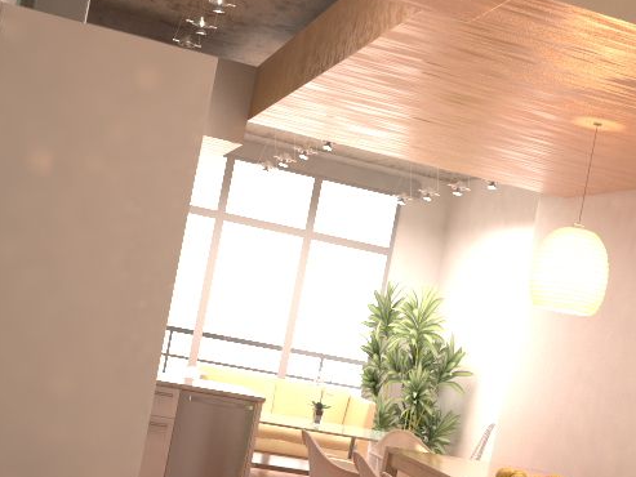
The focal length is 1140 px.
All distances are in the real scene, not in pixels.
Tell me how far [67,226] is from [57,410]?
0.62m

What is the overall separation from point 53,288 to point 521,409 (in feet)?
18.8

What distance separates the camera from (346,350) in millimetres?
13058

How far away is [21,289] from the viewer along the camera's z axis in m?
3.82

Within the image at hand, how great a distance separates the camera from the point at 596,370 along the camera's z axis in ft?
25.9

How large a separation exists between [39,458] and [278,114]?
4.34 m

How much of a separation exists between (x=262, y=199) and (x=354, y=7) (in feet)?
23.0

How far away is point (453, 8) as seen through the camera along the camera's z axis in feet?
13.3

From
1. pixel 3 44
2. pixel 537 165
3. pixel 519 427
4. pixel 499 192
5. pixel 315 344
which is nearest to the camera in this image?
pixel 3 44

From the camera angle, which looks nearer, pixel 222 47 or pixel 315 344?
pixel 222 47

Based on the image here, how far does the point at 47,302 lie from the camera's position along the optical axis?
3843mm

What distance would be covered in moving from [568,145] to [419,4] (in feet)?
9.90

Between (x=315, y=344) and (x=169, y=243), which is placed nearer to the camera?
(x=169, y=243)

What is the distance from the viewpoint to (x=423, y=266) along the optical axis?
43.7 feet

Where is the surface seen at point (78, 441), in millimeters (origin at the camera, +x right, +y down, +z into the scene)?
(-810, 688, 3854)

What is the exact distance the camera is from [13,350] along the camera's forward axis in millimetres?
3811

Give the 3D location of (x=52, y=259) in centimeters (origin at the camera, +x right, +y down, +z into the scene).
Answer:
(-88, 7, 385)

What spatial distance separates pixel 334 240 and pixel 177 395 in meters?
5.81

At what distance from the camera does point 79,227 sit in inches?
153

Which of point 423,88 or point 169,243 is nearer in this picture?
point 169,243

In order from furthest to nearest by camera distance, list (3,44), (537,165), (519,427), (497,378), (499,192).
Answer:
(499,192) → (497,378) → (519,427) → (537,165) → (3,44)

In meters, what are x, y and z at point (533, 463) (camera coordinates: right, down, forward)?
(1.64, 1.71, 8.50)

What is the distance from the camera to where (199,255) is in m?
12.7
